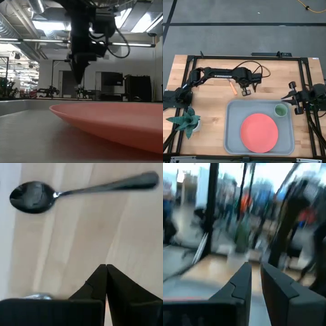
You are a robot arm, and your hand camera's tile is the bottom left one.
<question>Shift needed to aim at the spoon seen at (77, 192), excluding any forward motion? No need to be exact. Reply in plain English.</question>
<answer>Just 3cm left and 6cm up.</answer>
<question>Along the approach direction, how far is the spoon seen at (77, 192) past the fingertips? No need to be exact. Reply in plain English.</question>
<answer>Estimated 8cm.</answer>
